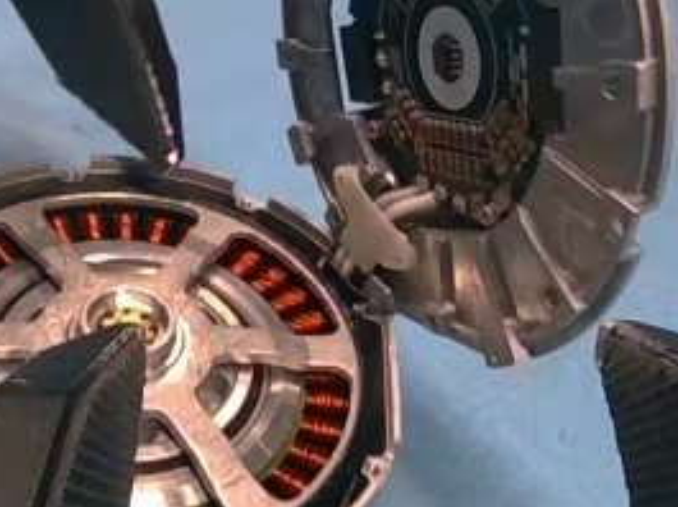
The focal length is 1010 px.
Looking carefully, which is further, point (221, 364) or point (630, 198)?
point (221, 364)

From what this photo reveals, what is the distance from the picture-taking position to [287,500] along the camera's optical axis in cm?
15.0

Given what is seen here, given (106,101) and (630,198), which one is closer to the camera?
(630,198)

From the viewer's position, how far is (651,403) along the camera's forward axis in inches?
3.81

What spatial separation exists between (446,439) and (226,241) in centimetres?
6.5

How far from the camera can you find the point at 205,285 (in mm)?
177

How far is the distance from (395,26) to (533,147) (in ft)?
0.112

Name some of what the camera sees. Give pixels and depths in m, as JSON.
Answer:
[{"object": "lid", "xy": [477, 42], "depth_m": 0.143}]

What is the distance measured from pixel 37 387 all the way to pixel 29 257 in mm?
93

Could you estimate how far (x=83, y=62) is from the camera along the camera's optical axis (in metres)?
0.194

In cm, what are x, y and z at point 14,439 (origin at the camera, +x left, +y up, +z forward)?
(2.5, -1.4, 7.6)

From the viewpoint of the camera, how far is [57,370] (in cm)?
8.8

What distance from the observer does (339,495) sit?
153 millimetres

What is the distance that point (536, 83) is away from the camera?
0.135 meters

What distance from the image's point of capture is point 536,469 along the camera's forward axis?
21.2cm

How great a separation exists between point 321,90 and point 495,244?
4.7cm

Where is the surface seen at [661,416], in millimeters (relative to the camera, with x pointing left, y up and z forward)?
(-29, -15, 94)
